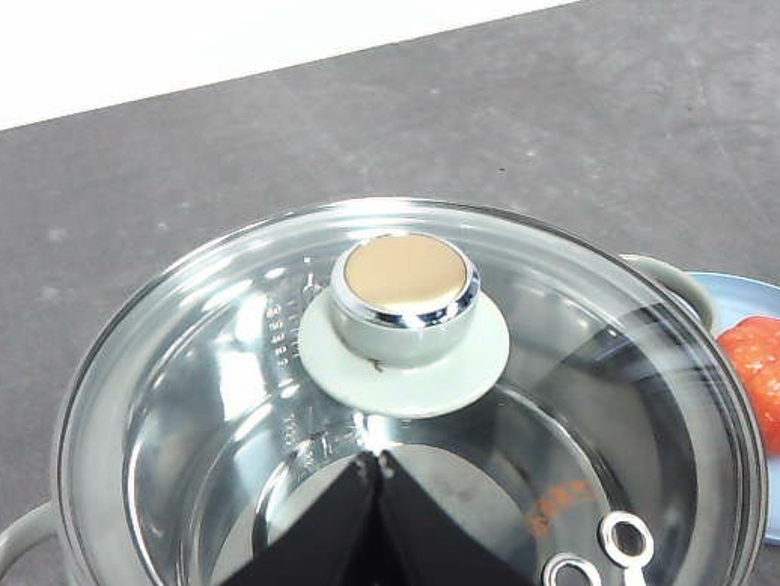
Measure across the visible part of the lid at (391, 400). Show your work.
Physical span ≈ 24.0 cm
Opposite edges: (66, 401), (744, 400)
Span in the image = √((744 - 66)² + (401 - 400)²) = 678 px
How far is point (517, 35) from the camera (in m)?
0.795
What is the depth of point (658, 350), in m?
0.263
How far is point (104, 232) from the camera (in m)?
0.546
